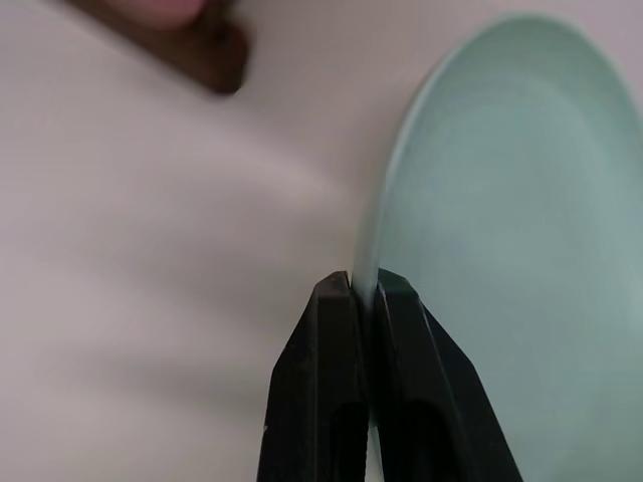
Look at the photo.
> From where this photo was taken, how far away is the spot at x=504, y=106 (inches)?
5.3 in.
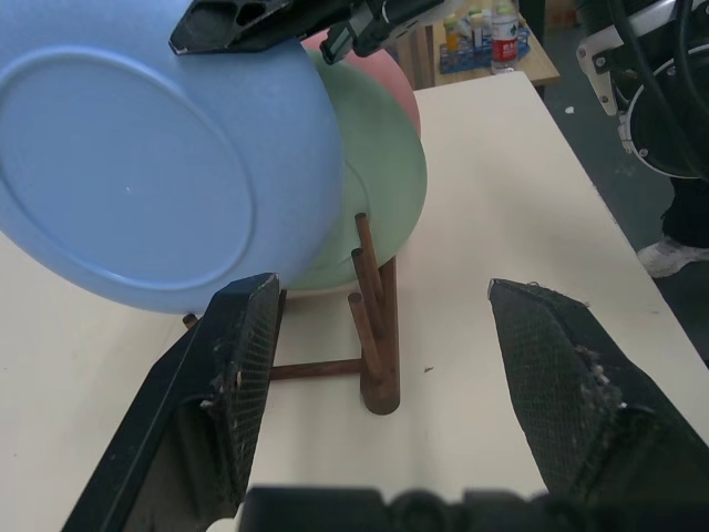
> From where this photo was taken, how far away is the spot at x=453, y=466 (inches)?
9.6 in.
